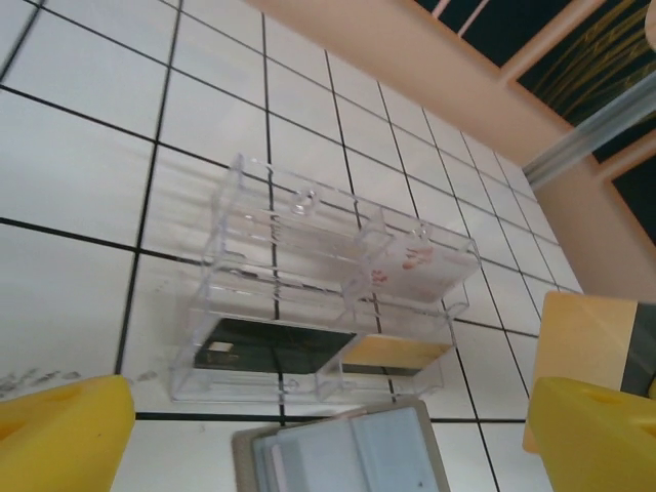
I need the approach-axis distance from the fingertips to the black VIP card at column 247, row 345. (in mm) 113 mm more.
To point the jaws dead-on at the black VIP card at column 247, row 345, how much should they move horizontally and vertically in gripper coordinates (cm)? Move 4.7 cm to the left and 8.0 cm down.
